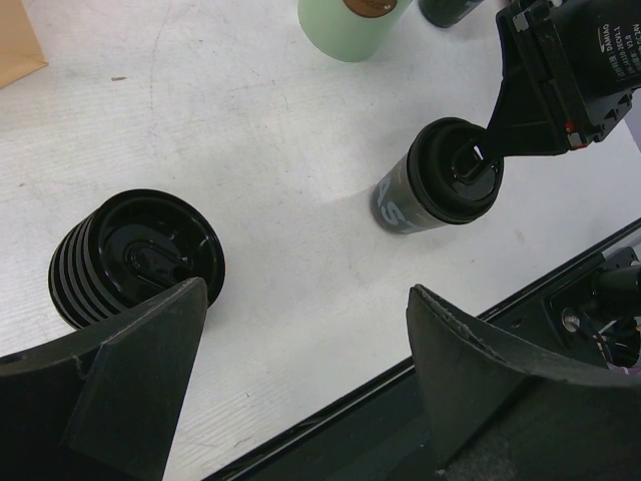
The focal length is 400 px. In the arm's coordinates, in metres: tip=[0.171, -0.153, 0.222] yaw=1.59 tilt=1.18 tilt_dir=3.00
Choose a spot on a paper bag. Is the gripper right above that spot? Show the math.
Paper bag: at (21, 52)
Where the gripper would land: (223, 323)
Gap right in the picture ~ -0.176 m
Gap up in the picture ~ 0.199 m
Picture right, in the arm's axes = (cos(yaw), sin(yaw)) = (cos(1.59), sin(1.59)) = (-0.019, 1.000)
Picture up, in the arm's axes = (-sin(yaw), cos(yaw)) = (-1.000, -0.019)
Move = gap right * picture right + gap up * picture up = -0.176 * (-0.019, 1.000) + 0.199 * (-1.000, -0.019) = (-0.196, -0.180) m
Target = tip + move = (0.171, -0.153) + (-0.196, -0.180) = (-0.025, -0.333) m
Length of the move = sqrt((-0.196)**2 + (-0.180)**2) = 0.266 m
Lined up (within 0.02 m)? 0.266 >= 0.02, so no
